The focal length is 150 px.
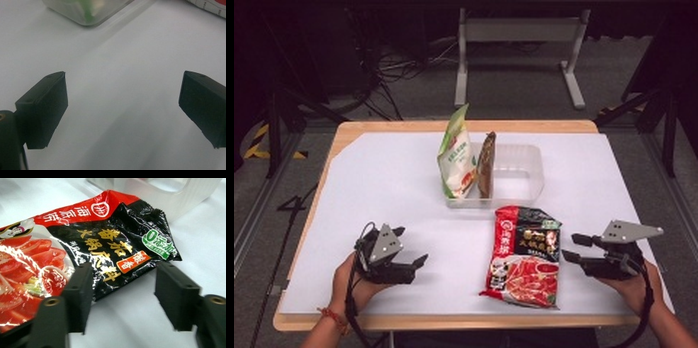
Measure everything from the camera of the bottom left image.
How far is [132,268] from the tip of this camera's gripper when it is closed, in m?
0.039

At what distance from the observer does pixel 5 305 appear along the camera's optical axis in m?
0.118

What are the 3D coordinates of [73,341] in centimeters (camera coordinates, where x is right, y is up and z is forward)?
(-3.5, -6.8, 13.3)

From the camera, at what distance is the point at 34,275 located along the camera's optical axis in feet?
0.441

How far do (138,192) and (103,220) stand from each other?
6.6 cm

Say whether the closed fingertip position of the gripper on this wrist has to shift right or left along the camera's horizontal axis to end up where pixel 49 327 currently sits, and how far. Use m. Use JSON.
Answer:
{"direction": "left", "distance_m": 0.029}

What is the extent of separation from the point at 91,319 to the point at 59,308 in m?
0.090

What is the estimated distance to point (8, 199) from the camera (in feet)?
0.923

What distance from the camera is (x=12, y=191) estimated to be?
298mm

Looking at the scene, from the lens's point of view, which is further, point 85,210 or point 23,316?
point 85,210

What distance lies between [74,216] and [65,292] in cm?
13.8

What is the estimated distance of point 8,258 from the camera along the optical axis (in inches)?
5.61

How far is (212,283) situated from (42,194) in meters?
0.310

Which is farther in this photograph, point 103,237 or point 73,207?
point 73,207

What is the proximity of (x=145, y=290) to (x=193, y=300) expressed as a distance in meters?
0.090

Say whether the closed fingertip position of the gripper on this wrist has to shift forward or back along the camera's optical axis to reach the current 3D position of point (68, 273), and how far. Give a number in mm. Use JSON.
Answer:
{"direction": "forward", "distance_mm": 25}

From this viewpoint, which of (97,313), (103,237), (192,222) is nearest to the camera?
(97,313)

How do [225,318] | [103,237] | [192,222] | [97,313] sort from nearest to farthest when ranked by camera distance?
[225,318], [97,313], [103,237], [192,222]

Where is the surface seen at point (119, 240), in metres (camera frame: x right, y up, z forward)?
(0.007, 0.025, 0.171)

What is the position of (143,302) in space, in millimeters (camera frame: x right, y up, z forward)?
(30, -39, 153)

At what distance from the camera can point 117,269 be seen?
14.9 centimetres

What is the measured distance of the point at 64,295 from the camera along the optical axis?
0.071 m

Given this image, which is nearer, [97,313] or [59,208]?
[97,313]

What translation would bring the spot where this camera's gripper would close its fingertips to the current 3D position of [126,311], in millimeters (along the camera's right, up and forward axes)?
(6, -40, 35)

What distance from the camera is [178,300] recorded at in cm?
7.4

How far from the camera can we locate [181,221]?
22.3 cm

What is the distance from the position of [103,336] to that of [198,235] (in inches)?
6.87
